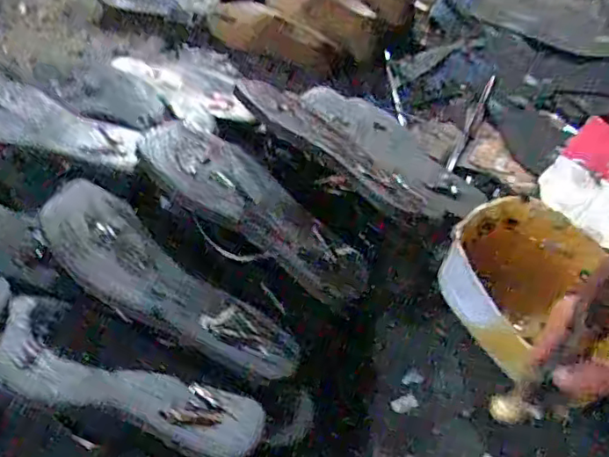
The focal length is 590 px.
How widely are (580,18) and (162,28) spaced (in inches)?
29.56

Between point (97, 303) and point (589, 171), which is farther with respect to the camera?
point (589, 171)

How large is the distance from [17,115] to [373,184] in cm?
35.7

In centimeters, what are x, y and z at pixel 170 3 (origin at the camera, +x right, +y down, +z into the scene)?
(-22.0, -36.9, 96.3)

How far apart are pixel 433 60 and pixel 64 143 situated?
0.607 m

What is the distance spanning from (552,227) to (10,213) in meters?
0.519

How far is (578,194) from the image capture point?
0.762 m

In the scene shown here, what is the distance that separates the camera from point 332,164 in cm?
59.6

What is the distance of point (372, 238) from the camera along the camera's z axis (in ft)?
1.987

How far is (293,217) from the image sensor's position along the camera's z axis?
57.5 cm

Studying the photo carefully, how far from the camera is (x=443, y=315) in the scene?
0.605 m

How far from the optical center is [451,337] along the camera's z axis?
1.972 feet

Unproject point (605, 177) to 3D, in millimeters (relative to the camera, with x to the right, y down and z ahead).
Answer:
(387, -66, 781)

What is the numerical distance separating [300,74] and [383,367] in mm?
526

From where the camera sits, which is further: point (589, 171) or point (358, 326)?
point (589, 171)

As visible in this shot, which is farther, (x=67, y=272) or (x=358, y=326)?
(x=358, y=326)

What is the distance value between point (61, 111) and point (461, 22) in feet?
2.359

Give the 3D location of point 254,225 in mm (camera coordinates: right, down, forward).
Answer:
(-47, -3, 557)

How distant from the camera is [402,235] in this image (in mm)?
609

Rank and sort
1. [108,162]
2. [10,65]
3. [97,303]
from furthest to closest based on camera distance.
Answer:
[10,65] > [108,162] > [97,303]

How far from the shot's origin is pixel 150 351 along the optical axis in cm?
48.8

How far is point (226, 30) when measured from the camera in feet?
2.981

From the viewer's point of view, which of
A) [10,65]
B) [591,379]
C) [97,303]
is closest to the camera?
[591,379]
